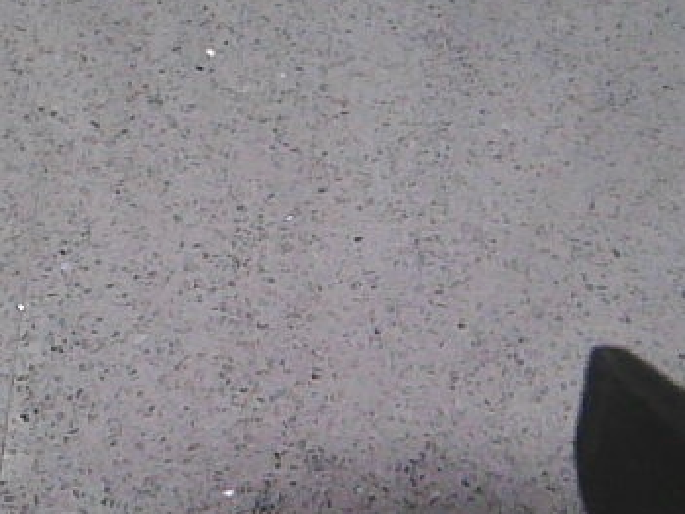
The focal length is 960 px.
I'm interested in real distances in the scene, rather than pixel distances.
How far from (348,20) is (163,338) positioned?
0.16 m

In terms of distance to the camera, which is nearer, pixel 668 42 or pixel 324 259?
pixel 324 259

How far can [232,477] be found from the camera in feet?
1.04

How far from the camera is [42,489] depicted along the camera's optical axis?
30.8 cm

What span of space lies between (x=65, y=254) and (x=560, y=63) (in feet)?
0.71

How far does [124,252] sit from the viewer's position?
0.35 meters

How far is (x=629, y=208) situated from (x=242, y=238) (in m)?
0.15

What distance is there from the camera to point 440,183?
375mm

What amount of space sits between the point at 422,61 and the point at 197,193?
114 mm

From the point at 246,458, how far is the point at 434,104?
0.16 m

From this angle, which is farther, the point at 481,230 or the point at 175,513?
the point at 481,230

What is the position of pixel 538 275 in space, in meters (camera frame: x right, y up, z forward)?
(0.071, -0.006, 0.361)

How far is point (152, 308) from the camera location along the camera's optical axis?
33.9 centimetres

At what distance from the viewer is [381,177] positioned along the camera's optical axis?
14.73 inches

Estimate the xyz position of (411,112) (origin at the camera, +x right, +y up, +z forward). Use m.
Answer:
(0.028, 0.058, 0.390)

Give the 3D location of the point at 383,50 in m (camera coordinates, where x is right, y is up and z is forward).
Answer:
(0.018, 0.087, 0.404)

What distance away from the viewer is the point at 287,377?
33.3 cm

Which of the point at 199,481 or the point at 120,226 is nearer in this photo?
the point at 199,481

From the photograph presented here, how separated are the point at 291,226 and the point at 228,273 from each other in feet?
0.10

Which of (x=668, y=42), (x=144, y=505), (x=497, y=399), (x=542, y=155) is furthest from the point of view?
(x=668, y=42)

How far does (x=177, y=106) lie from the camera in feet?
1.25

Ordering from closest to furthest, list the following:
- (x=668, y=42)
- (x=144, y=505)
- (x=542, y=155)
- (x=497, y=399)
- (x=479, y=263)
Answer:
1. (x=144, y=505)
2. (x=497, y=399)
3. (x=479, y=263)
4. (x=542, y=155)
5. (x=668, y=42)

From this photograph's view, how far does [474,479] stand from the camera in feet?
1.06
